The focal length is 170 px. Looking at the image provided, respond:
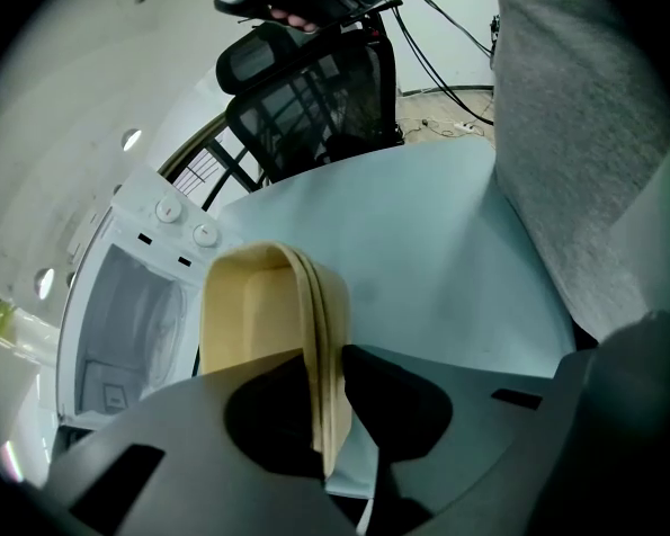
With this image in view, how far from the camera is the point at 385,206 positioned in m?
0.246

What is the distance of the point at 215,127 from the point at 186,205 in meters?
0.705

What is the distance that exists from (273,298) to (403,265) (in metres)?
0.151

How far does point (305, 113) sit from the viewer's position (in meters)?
0.358

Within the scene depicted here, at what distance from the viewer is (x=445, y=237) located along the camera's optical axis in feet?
0.622

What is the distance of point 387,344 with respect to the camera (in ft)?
0.548

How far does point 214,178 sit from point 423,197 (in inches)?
211.09

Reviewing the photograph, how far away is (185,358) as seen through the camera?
0.242 meters

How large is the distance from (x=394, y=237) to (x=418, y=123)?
2271 mm

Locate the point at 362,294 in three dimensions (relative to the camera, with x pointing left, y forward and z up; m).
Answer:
(-0.033, 0.203, -0.032)

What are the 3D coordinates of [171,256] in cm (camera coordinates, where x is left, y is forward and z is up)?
(27.6, 21.9, 1.9)

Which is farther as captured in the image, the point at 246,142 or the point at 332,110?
the point at 246,142

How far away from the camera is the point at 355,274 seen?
0.218 metres

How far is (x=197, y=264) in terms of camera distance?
259 mm

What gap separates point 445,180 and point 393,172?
0.298 feet

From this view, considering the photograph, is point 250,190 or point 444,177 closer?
point 444,177

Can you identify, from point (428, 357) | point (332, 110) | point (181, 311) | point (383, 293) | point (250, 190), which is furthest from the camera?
point (250, 190)

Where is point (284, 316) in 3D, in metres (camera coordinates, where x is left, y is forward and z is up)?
(0.041, 0.132, -0.040)

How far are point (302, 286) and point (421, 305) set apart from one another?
14.0 centimetres

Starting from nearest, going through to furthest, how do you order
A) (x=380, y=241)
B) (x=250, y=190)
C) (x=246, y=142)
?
(x=380, y=241), (x=246, y=142), (x=250, y=190)

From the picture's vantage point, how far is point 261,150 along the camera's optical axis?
0.465 metres

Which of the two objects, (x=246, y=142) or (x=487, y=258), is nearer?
(x=487, y=258)

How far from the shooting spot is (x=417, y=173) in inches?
9.84
